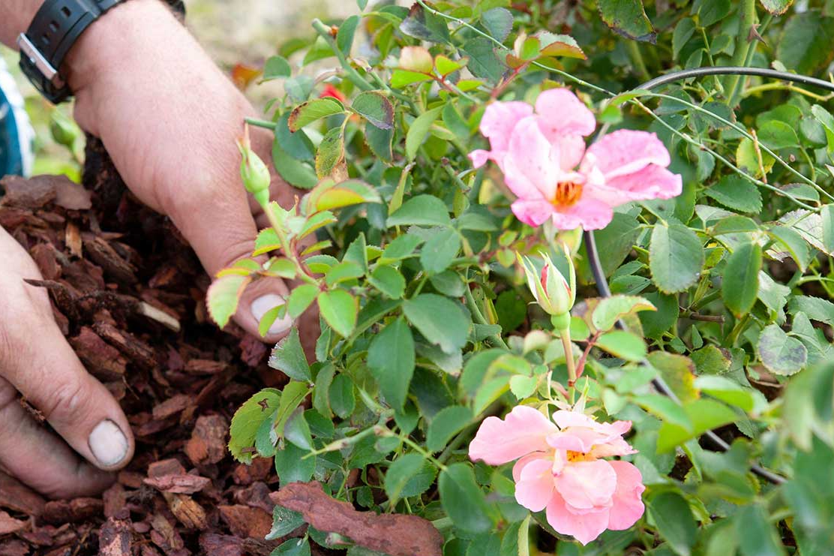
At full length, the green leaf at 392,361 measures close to 3.8 cm.
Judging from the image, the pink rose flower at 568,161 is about 8.4 cm long.
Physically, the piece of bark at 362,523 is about 8.5 cm in length.
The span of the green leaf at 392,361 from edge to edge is 2.1 cm.
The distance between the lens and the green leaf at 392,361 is 50.7 cm.
